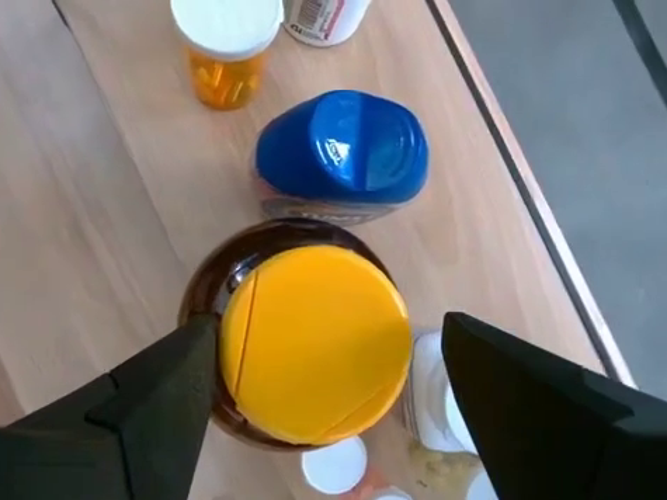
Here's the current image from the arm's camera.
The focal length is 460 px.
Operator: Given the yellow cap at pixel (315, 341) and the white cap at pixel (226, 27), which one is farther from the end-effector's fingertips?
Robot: the white cap
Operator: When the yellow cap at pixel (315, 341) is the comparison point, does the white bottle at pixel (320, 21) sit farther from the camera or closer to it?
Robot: farther
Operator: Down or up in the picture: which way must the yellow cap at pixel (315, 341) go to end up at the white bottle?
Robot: up
